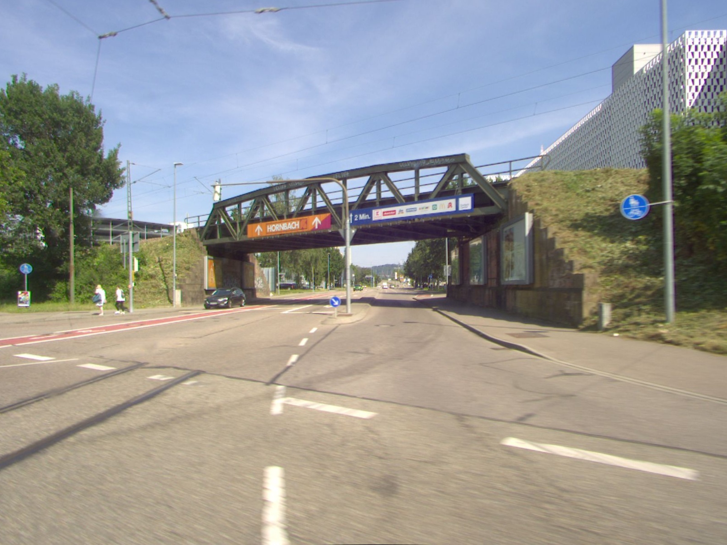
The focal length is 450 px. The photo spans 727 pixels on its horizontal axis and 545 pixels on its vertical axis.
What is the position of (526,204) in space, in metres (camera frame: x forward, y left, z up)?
(18.90, -6.94, 2.78)

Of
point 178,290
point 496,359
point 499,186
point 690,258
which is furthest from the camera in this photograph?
point 178,290

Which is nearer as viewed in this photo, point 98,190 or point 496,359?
point 496,359

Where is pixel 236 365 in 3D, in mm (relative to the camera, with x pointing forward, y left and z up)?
(8457, 2402, -1701)

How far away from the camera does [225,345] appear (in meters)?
11.5

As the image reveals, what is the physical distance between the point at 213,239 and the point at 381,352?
33.3 meters

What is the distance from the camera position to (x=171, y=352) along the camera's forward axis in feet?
33.9

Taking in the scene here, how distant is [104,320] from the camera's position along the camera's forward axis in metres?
20.8

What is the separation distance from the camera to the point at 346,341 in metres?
12.2

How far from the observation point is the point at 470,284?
29.4m

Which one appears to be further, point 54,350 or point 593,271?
point 593,271

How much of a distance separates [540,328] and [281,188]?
2501cm

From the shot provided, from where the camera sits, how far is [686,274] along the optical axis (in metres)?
12.5

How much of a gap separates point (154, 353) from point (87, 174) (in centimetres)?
3647

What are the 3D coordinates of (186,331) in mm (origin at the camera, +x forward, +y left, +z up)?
(15355, 6040, -1945)

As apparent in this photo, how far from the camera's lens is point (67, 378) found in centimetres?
754

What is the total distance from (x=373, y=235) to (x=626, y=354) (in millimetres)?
24909

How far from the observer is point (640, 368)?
793 cm

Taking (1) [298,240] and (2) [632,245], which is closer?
(2) [632,245]

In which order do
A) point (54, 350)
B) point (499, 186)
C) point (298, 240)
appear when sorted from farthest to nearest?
point (298, 240) → point (499, 186) → point (54, 350)

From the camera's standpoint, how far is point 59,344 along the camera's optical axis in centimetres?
1220

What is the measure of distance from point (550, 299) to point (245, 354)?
11.1 m

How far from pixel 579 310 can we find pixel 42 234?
44069 mm
